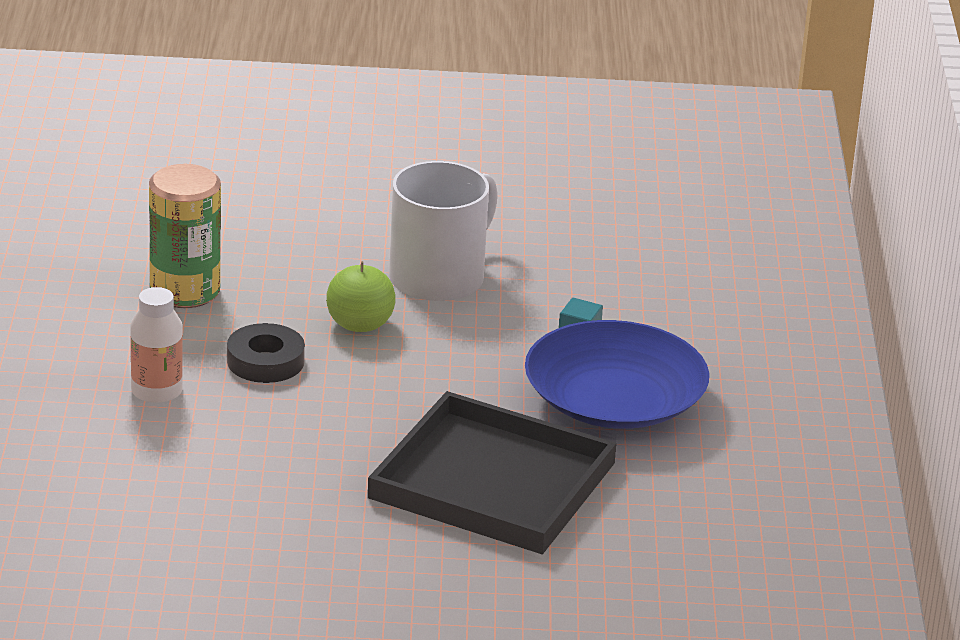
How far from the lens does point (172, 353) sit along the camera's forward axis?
273.1 cm

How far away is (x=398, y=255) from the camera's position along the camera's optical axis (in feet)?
9.564

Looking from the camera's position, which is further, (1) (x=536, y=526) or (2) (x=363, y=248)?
(2) (x=363, y=248)

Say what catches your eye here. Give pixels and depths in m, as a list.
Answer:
- tray (492, 472): 2.681 m

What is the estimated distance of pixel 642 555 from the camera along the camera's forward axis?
8.513 ft

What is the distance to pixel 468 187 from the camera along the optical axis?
9.655 ft

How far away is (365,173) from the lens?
311.7 centimetres

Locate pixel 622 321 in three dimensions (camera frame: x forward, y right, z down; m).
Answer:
(2.842, 0.131, 0.001)

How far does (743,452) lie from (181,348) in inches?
19.91

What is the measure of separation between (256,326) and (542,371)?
26.7 cm

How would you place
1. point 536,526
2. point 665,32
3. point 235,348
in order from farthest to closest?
point 665,32, point 235,348, point 536,526

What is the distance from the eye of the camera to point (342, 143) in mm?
3167

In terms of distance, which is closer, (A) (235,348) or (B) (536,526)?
(B) (536,526)

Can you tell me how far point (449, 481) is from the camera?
266.6 cm

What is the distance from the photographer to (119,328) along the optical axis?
285.1 cm

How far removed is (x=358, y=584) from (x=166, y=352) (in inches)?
12.49

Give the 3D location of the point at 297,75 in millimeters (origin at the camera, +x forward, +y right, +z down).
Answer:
(3287, -194, -260)

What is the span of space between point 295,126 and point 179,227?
1.264 feet
